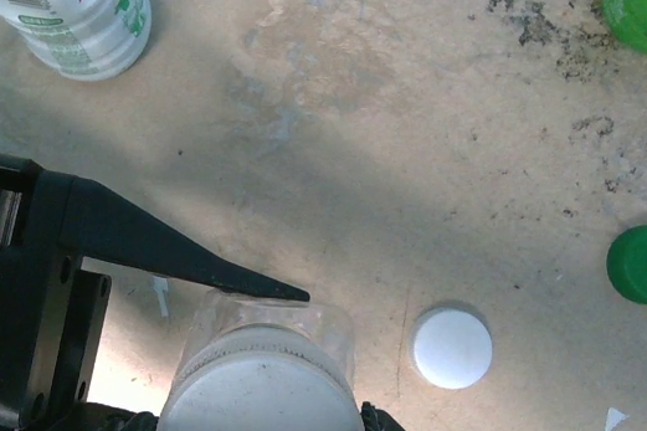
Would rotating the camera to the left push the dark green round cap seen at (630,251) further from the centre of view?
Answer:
Yes
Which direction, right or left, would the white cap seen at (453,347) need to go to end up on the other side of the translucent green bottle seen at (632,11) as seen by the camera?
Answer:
Right
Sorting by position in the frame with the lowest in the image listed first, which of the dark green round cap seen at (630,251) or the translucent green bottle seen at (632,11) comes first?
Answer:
The dark green round cap
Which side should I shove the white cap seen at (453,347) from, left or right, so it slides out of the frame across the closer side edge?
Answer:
Left
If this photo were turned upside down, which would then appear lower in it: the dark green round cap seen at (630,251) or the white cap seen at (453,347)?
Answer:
The dark green round cap
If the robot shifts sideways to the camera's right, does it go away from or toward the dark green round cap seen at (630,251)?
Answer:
Toward
